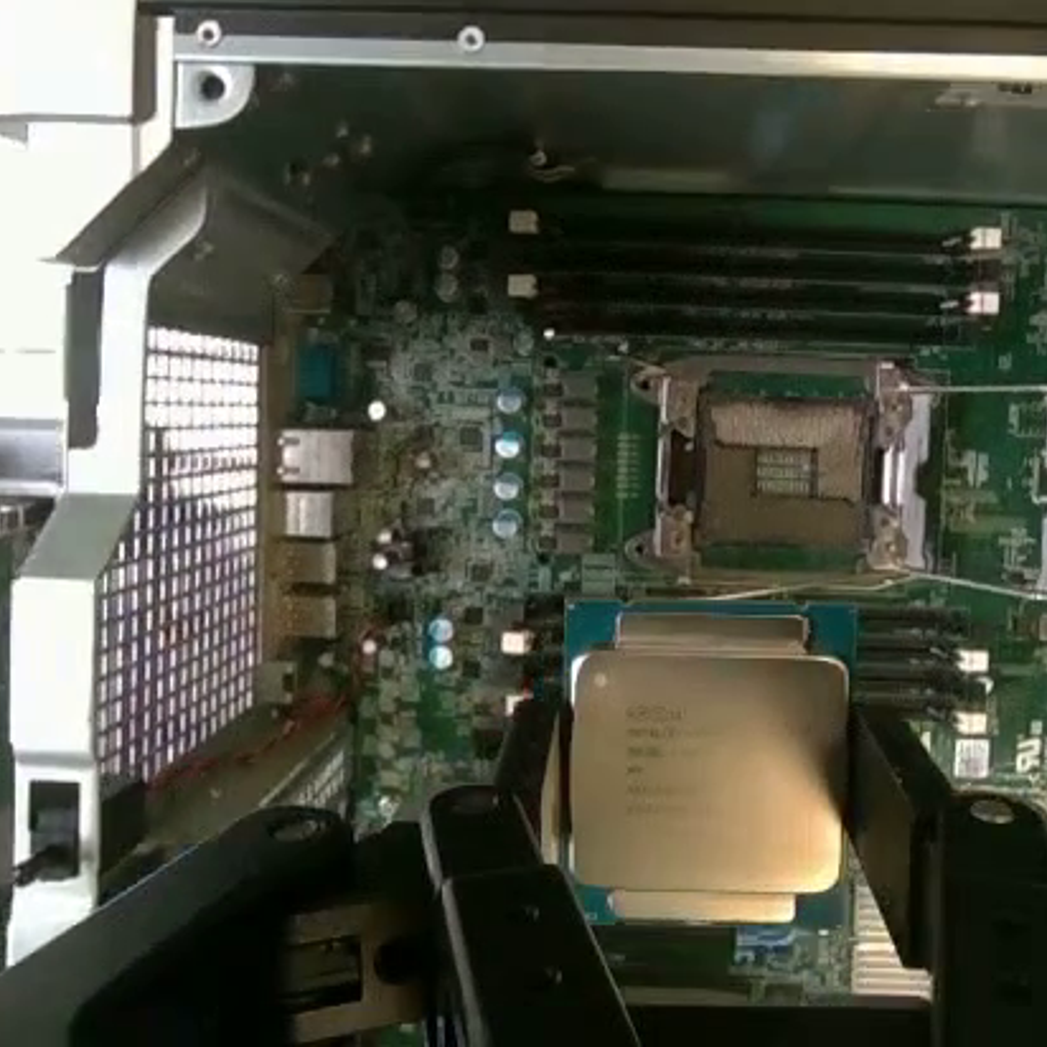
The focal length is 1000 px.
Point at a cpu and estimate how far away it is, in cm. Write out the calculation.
Position in the image: (707, 771)
Opposite edges: (694, 921), (704, 604)
Size in the image = √((704 − 694)² + (921 − 604)²) = 317 px
Physical size ≈ 4.3 cm
Distance from the camera = focal length × physical size ÷ size in the image = 1000 × 4.3 ÷ 317 = 13.6 cm
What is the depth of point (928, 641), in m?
0.335
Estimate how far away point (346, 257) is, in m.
0.343
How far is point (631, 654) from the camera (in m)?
0.136
